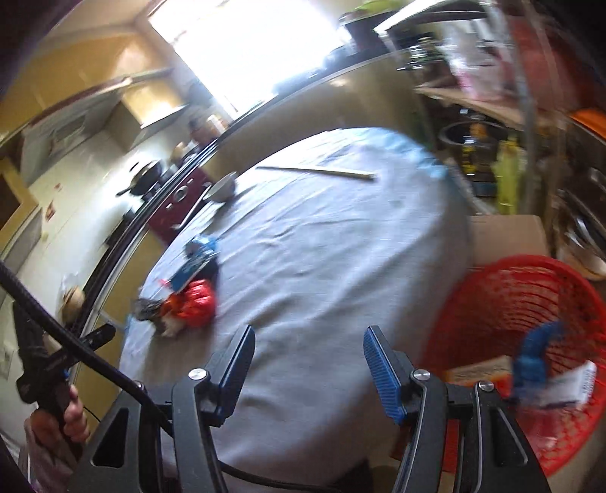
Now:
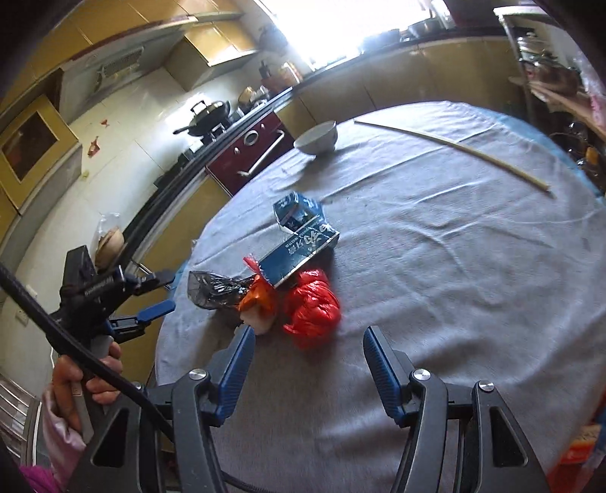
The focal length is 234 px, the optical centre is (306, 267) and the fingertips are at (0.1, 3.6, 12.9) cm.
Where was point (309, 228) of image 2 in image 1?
[198, 255]
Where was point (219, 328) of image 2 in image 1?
[157, 340]
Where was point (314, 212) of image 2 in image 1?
[208, 245]
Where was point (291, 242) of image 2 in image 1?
[186, 265]
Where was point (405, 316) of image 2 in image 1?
[251, 295]
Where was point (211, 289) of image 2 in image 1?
[146, 308]
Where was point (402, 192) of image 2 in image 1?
[265, 217]
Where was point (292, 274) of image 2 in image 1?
[187, 284]
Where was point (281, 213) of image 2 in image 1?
[186, 250]
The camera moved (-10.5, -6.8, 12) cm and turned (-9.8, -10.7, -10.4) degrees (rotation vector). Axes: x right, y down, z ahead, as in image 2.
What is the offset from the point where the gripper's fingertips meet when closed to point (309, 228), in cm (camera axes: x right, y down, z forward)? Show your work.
Same point in image 1: (198, 255)
Lens distortion: too large to triangulate
Estimated depth ≈ 25.6 cm
Right of the camera = (x - centre x) * depth / focal length = (309 - 306) * 25.6 / 234 = 0.3 cm
Down from the camera = (y - centre y) * depth / focal length = (228 - 267) * 25.6 / 234 = -4.3 cm
From the fingertips = (right, down, depth) - fingertips = (0.3, -4.3, 25.6) - (0.1, 3.6, 12.9) = (0.2, -7.9, 12.7) cm
Between the fingers? no
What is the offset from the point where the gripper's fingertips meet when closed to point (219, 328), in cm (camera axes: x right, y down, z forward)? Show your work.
Same point in image 1: (157, 340)
Lens distortion: too large to triangulate
Estimated depth ≈ 32.9 cm
Right of the camera ≈ -13.4 cm
Down from the camera ≈ 9.3 cm
From the fingertips = (right, down, depth) - fingertips = (-13.4, 9.3, 32.9) - (0.1, 3.6, 12.9) = (-13.5, 5.7, 20.0) cm
Between the fingers? no
